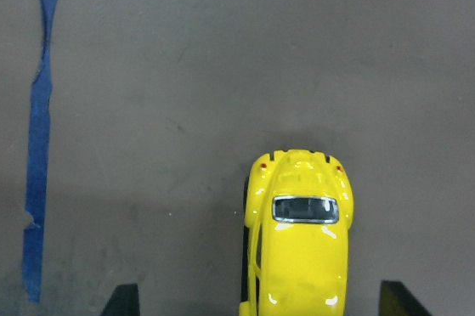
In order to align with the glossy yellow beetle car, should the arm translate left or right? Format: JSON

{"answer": "right"}

